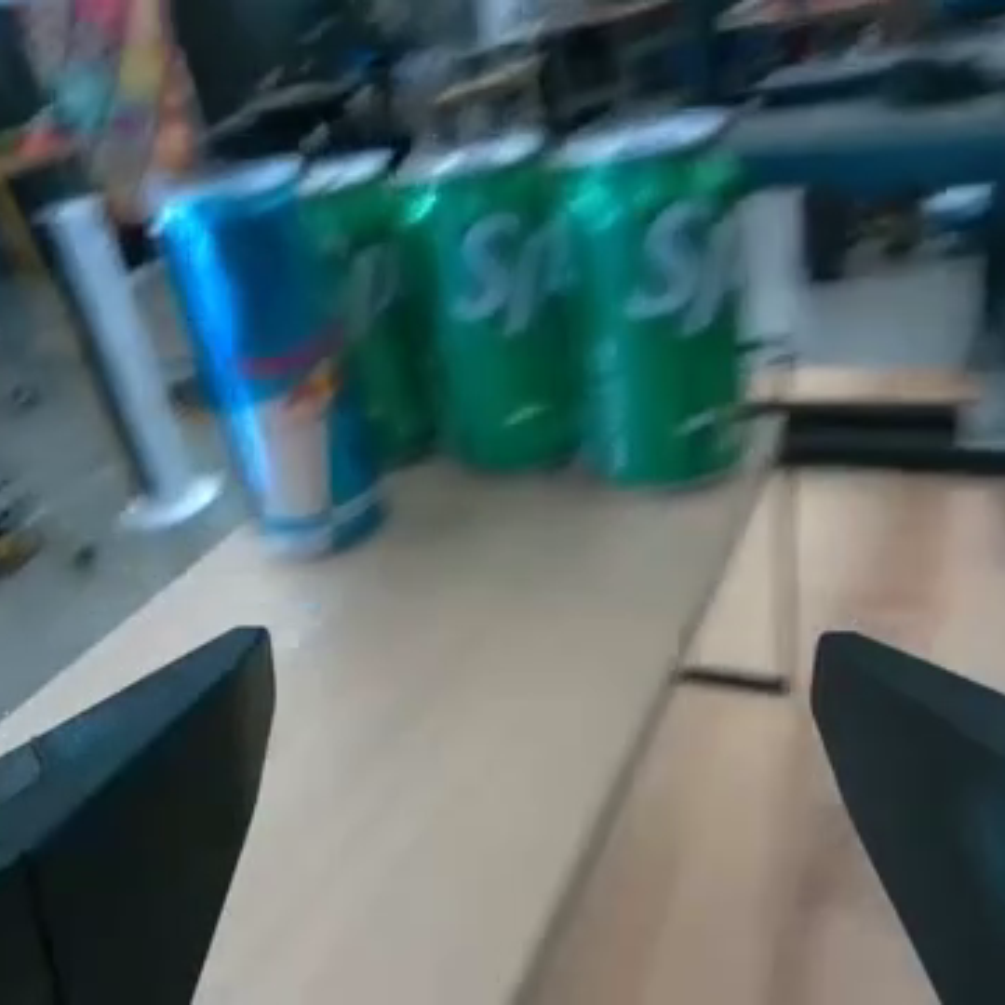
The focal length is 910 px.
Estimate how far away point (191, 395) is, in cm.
357.1
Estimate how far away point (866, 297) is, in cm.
315.8
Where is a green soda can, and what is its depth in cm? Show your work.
Position in the image: (651, 185)
Edges: (576, 308), (740, 292)
Size in the image = √((740 - 576)² + (308 - 292)²) = 165 px
Real size ≈ 5.5 cm
Depth = focal length · real size / size in the image = 910 · 5.5 / 165 = 30.3 cm
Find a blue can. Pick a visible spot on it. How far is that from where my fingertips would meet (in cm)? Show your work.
Where the fingertips would meet: at (546, 669), depth ≈ 11.0 cm
Blue can: at (252, 283), depth ≈ 28.8 cm
Forward = object depth - fingertip depth = 28.8 - 11.0 = 17.8 cm
Right of the fingertips ≈ -7.7 cm
Down from the fingertips ≈ -9.2 cm
Straight-line distance = √(forward² + right² + down²) = √(17.8² + (-7.7)² + (-9.2)²) = 21.5 cm
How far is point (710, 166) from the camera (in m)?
0.285
